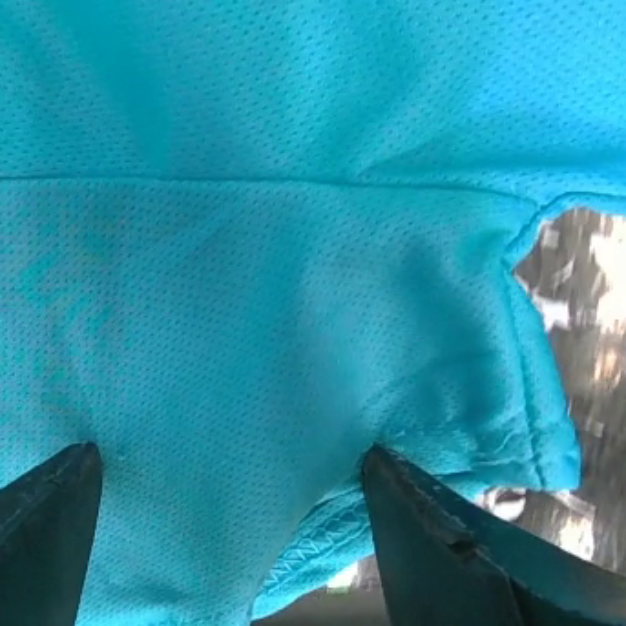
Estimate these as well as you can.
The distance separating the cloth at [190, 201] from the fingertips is 56 millimeters.
